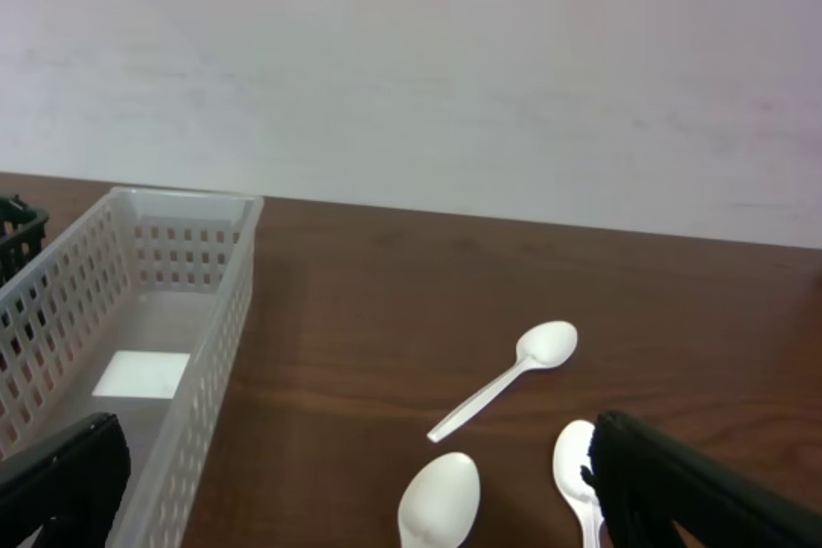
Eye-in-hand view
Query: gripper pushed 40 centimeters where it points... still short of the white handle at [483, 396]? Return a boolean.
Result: False
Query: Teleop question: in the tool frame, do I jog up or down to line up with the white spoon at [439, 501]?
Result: Down.
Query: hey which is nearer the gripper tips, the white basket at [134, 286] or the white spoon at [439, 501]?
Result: The white spoon.
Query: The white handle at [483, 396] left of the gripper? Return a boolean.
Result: False
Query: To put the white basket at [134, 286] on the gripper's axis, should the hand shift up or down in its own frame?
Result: Down.
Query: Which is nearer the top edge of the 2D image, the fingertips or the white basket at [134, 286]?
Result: The white basket at [134, 286].
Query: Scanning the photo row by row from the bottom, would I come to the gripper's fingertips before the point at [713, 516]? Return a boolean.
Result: False.
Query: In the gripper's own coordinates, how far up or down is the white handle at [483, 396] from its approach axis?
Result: Down by 15.4 centimeters.
